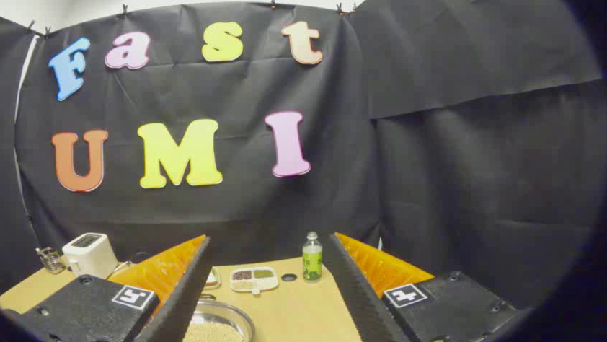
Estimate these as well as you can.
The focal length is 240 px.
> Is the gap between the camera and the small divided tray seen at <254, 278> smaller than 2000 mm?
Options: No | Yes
Yes
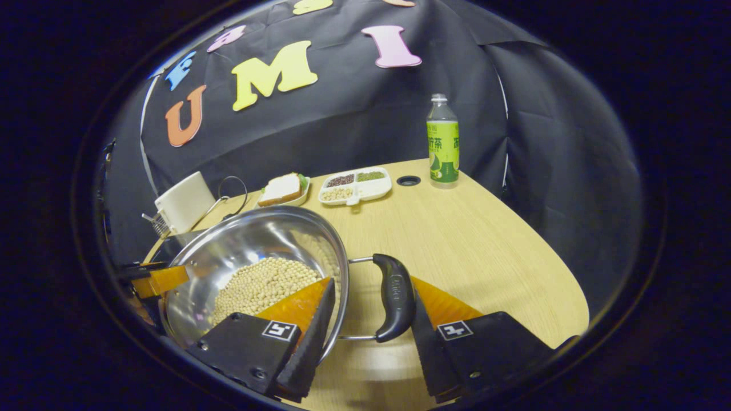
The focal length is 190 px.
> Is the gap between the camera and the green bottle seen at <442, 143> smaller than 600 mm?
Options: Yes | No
Yes
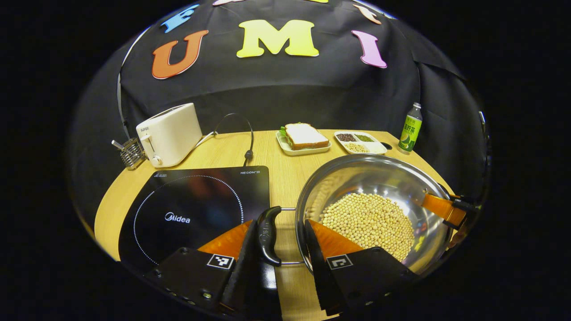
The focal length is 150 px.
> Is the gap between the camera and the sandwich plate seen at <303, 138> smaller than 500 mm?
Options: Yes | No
Yes
